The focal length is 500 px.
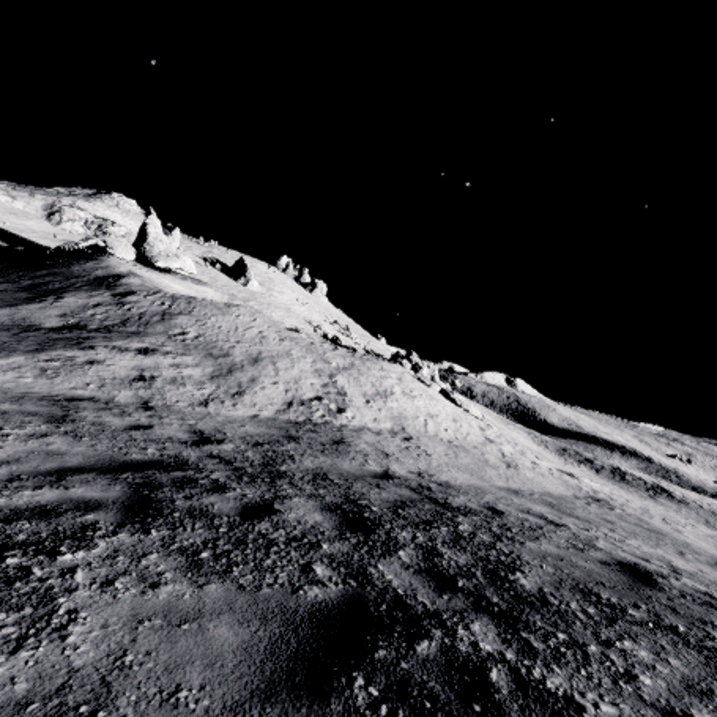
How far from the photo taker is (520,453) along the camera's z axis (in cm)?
1949

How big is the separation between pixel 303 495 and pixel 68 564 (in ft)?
10.4

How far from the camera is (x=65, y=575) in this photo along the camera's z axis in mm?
3236

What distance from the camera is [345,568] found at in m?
4.16

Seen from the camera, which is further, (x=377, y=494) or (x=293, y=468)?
(x=293, y=468)

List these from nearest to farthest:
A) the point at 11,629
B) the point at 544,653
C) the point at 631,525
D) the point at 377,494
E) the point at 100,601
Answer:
the point at 11,629
the point at 100,601
the point at 544,653
the point at 377,494
the point at 631,525

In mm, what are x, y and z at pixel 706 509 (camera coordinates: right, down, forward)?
(41643, 17881, 60661)

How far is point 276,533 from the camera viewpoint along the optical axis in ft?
15.5

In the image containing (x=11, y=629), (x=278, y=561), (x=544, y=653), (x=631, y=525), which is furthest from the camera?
(x=631, y=525)

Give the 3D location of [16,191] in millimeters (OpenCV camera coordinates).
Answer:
(-29239, -14411, 43009)

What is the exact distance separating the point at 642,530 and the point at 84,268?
21.8 meters

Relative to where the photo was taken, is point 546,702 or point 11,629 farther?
point 546,702

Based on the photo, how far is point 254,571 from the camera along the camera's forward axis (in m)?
3.79

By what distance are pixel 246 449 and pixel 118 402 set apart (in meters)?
3.34

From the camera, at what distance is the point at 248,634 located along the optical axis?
9.59ft

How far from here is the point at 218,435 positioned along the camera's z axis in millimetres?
9168

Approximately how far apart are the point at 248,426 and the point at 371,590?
7.34 meters

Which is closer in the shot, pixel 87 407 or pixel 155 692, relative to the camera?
pixel 155 692

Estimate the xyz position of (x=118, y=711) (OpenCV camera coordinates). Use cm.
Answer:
(-96, 141, 217)

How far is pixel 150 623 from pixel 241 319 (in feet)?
58.7

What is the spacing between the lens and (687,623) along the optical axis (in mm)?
4283

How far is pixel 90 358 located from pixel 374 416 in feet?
25.4

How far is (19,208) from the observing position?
4075 cm
